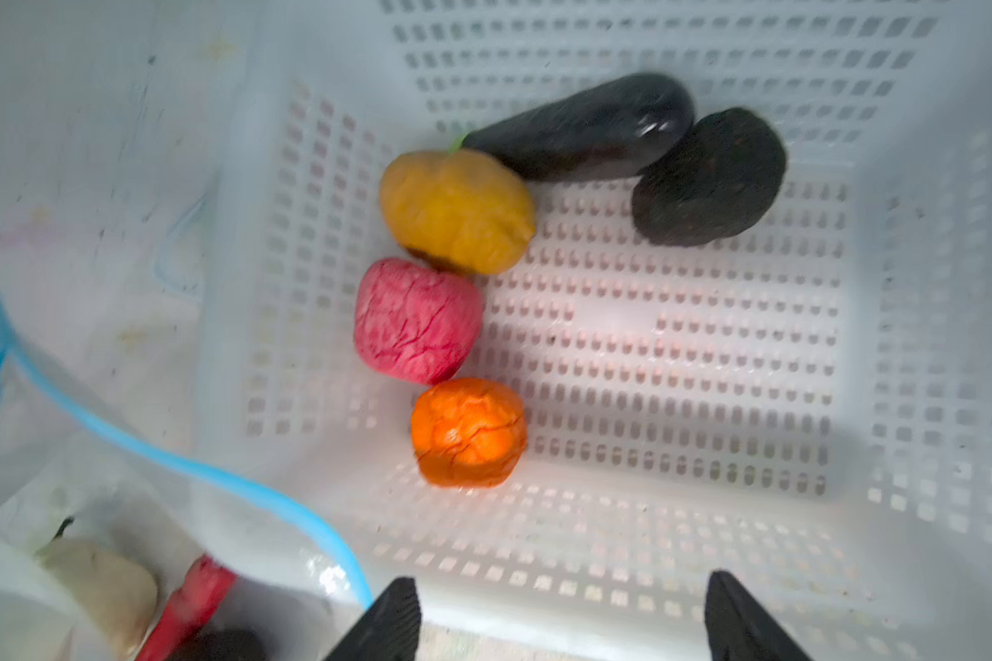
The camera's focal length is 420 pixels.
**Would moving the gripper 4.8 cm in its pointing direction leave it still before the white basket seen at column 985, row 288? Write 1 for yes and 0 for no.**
1

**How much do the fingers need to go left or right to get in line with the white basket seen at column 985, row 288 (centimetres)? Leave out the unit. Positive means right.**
18.4

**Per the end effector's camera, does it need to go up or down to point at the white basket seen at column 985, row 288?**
up

